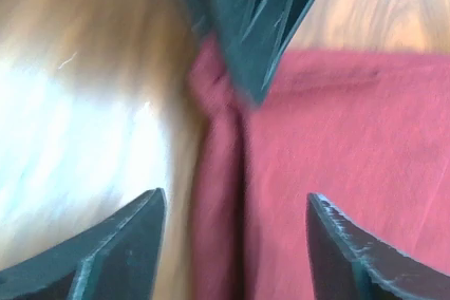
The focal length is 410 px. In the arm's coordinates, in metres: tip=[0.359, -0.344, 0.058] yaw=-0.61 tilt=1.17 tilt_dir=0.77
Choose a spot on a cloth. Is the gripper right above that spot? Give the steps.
Cloth: pixel (390, 135)
Going straight down, the gripper lands at: (197, 213)
Error right in the picture ≈ 0.123 m
Error up in the picture ≈ 0.053 m
Picture right, in the arm's axes = (cos(yaw), sin(yaw)) = (cos(-0.61), sin(-0.61)) = (0.820, -0.573)
Picture up, in the arm's axes = (-sin(yaw), cos(yaw)) = (0.573, 0.820)
Move = error right × picture right + error up × picture up = 0.123 × (0.820, -0.573) + 0.053 × (0.573, 0.820) = (0.131, -0.027) m
Goal = tip + move = (0.359, -0.344) + (0.131, -0.027) = (0.490, -0.371) m
Distance to move = √(0.131² + (-0.027)²) = 0.134 m
Lined up (within 0.02 m)? 0.134 ≥ 0.02, so no
